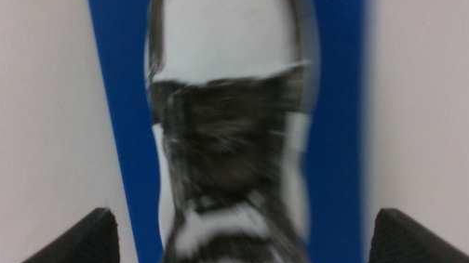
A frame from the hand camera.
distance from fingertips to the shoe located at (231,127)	0.032 meters
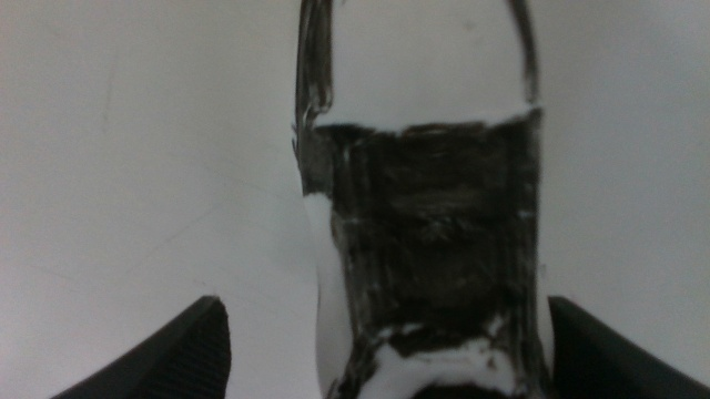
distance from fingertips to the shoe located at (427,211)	0.047 meters
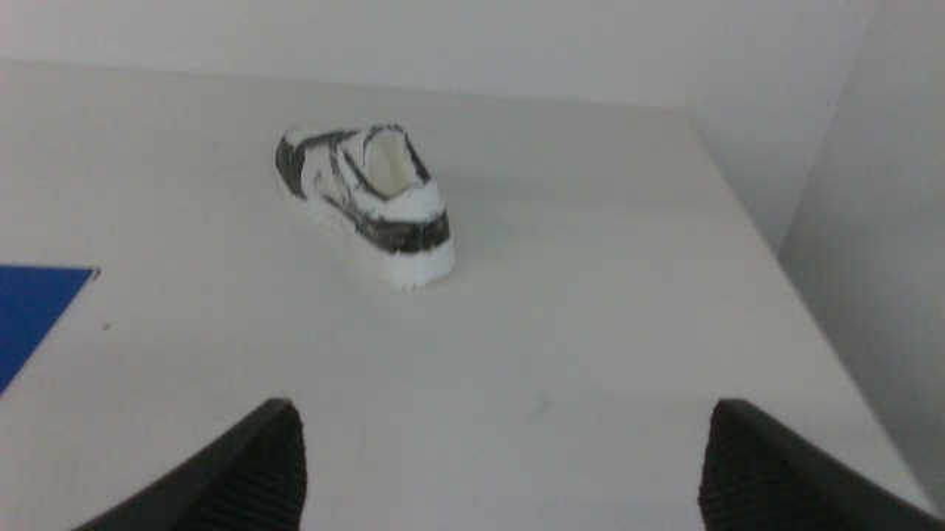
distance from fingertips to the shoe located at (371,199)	0.255 meters
